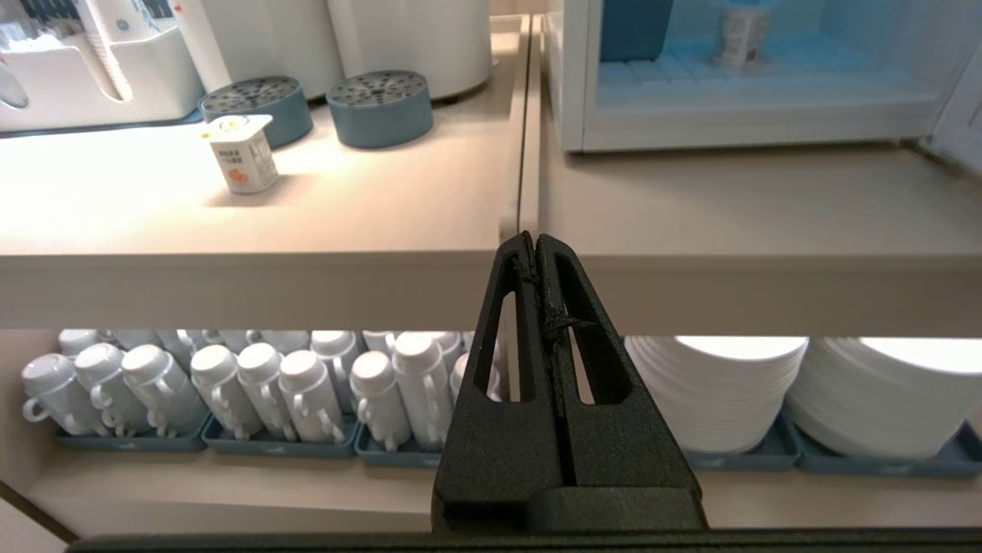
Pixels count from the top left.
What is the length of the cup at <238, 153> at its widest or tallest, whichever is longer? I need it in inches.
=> 3 in
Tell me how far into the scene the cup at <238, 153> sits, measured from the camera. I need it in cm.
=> 48 cm
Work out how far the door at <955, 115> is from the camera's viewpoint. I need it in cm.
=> 43 cm
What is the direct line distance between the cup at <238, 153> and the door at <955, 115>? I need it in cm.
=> 65 cm
